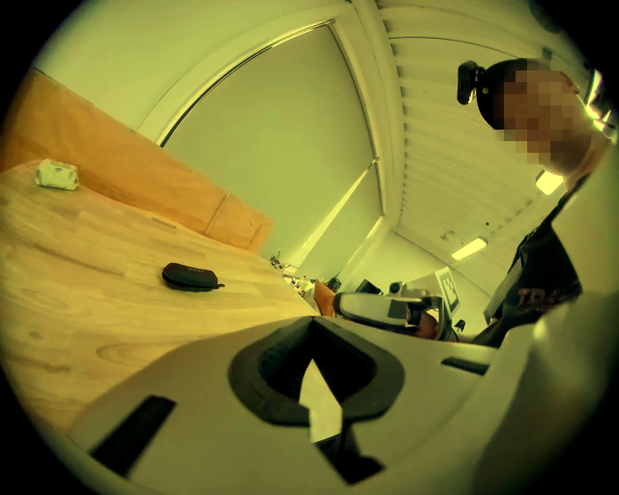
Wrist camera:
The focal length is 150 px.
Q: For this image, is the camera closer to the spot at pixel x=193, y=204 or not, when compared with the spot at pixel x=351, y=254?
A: Yes.
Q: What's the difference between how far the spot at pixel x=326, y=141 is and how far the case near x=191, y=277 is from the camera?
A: Depth difference is 0.906 m.
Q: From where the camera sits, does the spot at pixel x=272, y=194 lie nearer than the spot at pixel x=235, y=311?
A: No.
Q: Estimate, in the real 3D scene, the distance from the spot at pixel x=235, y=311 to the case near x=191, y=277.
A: About 0.166 m apart.
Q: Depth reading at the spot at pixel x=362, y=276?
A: The camera is 3.522 m from the spot at pixel x=362, y=276.
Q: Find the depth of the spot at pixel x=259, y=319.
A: It's roughly 0.439 m from the lens.
